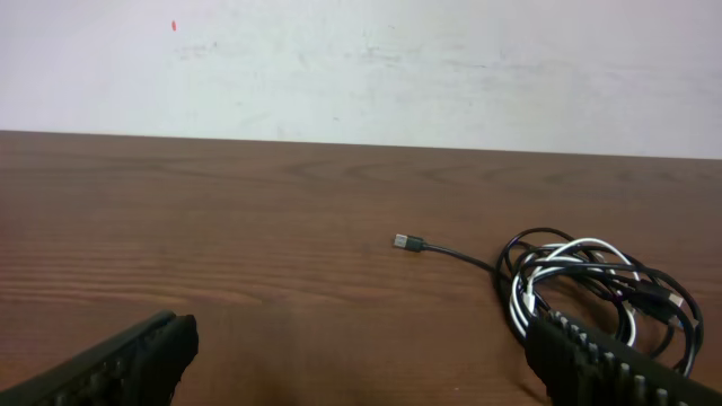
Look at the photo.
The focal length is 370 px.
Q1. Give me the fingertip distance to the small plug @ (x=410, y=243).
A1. The gap between the jaw tips and the small plug @ (x=410, y=243) is about 29.6 cm.

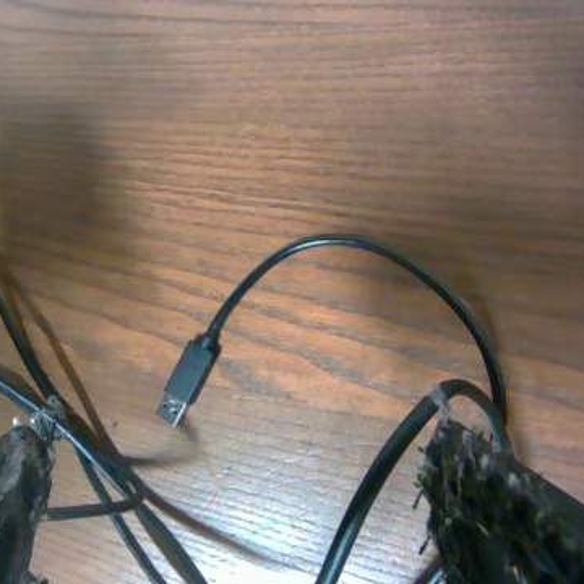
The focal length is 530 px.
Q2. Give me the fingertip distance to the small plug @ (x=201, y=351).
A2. The gap between the jaw tips and the small plug @ (x=201, y=351) is about 15.2 cm.

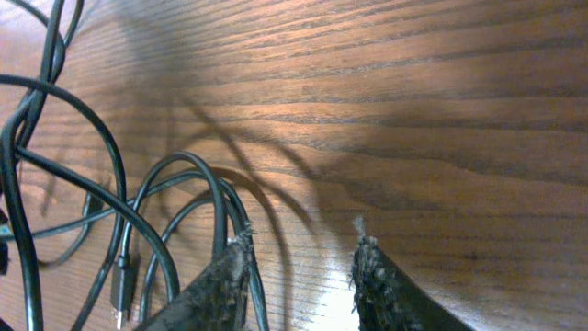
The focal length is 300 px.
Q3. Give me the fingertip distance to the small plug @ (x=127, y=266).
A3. The gap between the jaw tips and the small plug @ (x=127, y=266) is about 14.2 cm.

